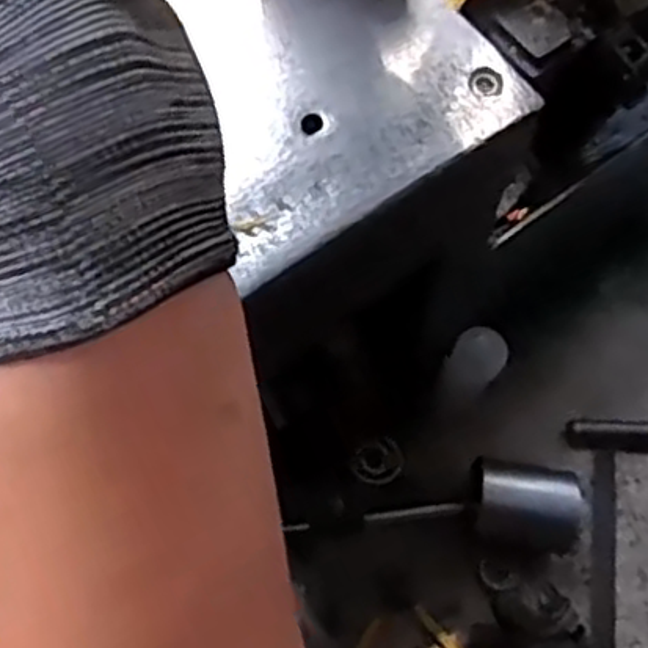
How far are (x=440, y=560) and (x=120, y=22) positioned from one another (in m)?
0.777

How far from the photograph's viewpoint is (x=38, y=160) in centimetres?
18.3

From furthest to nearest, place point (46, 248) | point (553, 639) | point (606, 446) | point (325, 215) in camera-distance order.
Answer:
point (606, 446), point (553, 639), point (325, 215), point (46, 248)

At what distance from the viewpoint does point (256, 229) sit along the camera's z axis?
0.515m

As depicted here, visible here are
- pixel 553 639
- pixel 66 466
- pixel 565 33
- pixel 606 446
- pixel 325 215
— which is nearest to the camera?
pixel 66 466

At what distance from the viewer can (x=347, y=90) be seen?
55.4cm

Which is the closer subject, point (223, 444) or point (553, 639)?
point (223, 444)

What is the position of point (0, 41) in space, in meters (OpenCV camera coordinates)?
(-0.058, -0.051, 0.176)

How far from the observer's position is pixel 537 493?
2.815 feet

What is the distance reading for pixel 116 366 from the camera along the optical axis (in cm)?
21.2

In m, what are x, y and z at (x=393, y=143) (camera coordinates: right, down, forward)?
(0.037, -0.098, 0.543)

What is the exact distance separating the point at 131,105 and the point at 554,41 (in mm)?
562

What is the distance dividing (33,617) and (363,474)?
27.41 inches

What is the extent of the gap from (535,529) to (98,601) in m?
0.692

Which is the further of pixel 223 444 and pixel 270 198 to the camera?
pixel 270 198

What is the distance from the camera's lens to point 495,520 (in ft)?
2.829

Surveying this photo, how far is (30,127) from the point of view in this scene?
0.181 meters

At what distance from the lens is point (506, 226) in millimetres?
746

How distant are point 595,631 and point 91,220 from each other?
786 millimetres

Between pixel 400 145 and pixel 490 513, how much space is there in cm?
42.2

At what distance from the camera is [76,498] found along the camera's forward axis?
0.215 metres

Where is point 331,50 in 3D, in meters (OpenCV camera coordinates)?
(0.004, -0.155, 0.563)

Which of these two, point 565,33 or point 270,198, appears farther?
point 565,33
